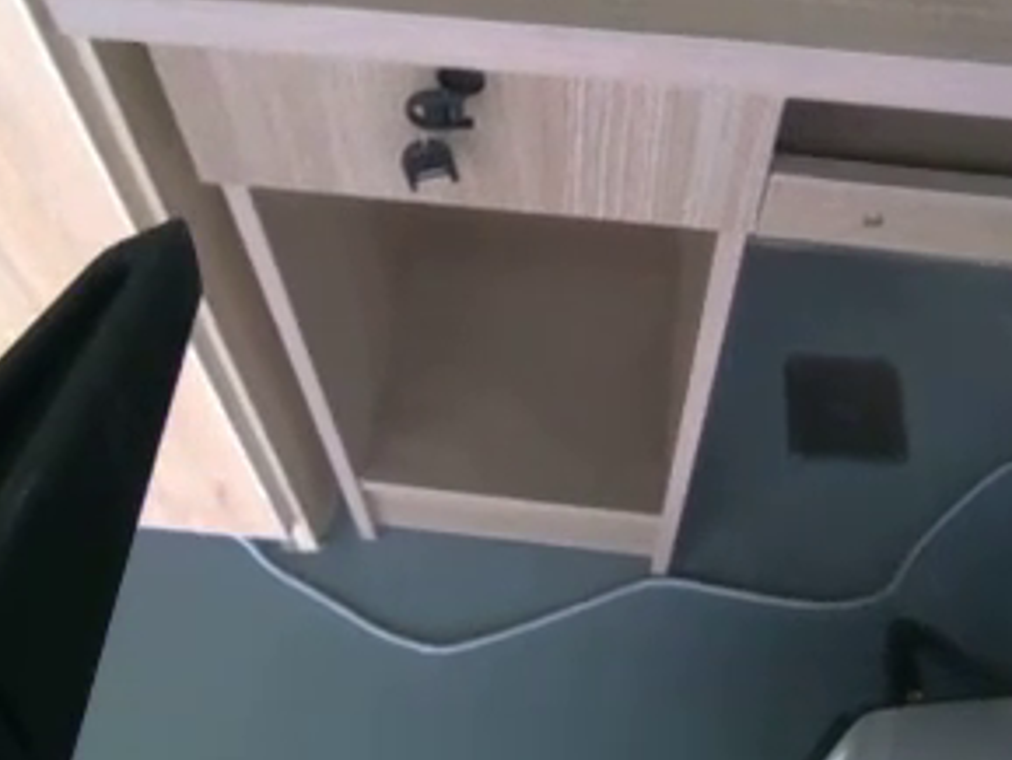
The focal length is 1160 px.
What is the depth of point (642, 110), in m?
0.522
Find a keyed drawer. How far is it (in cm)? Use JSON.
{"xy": [544, 145], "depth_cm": 54.6}
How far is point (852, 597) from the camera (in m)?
1.037
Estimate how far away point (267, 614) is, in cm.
103.0
